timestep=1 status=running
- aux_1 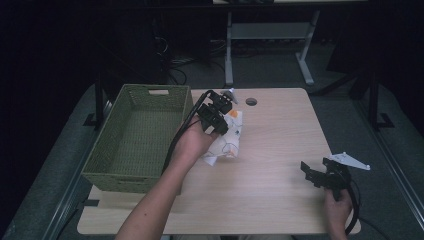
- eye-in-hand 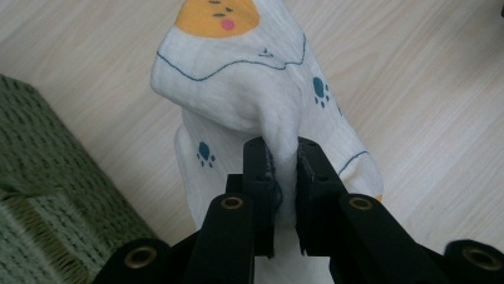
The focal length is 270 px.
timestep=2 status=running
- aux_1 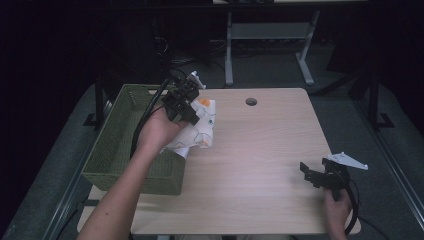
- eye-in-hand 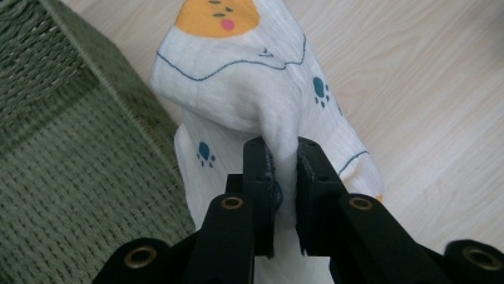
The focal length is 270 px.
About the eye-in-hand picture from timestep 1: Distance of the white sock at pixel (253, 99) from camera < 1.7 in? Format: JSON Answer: {"estimate": false}
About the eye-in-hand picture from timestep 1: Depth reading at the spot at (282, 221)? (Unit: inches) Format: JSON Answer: {"estimate_in": 3.6}
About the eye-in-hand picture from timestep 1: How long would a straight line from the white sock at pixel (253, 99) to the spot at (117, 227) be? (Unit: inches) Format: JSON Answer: {"estimate_in": 8.2}
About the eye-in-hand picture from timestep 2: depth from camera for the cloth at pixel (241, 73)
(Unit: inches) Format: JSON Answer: {"estimate_in": 3.3}
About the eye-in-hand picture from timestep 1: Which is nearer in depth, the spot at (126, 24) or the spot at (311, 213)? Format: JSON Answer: {"estimate": "spot at (311, 213)"}
